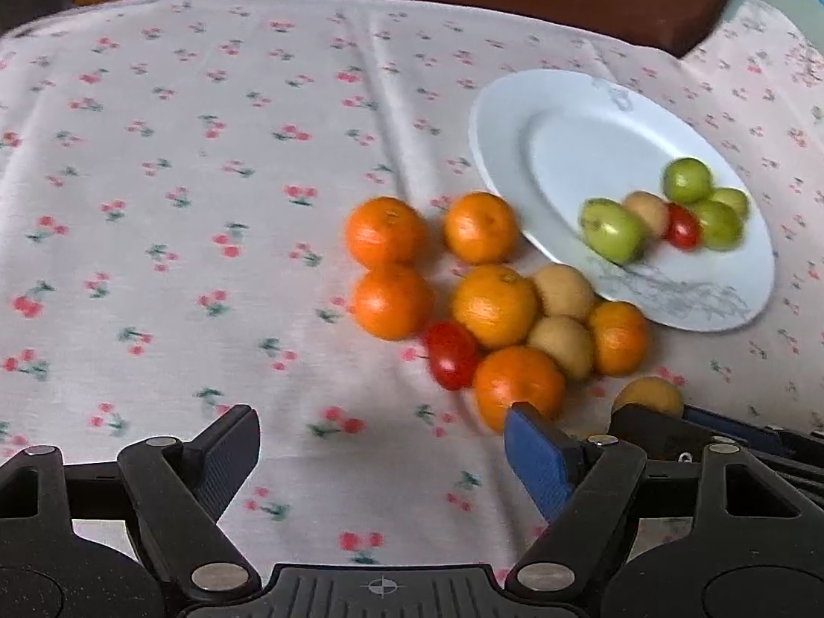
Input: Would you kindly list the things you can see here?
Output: I can see orange, tan, red and green fruits, a white plate, a patterned tablecloth and a black gripper.
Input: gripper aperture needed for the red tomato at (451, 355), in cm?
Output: Around 2cm.
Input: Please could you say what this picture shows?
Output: It shows a gripper over a patterned tablecloth, near a group of small colourful fruits and a white plate with a few more on it.
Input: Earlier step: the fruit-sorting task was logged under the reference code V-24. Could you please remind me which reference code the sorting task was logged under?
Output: Reference code V-24.
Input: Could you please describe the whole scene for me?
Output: A table is covered with a pale cloth printed with small red cherries. A cluster of orange, tan and red fruits sits on the cloth beside a white plate holding some green, red and tan ones. The black jaws of a gripper, with blue pads, reach in from the bottom of the picture.
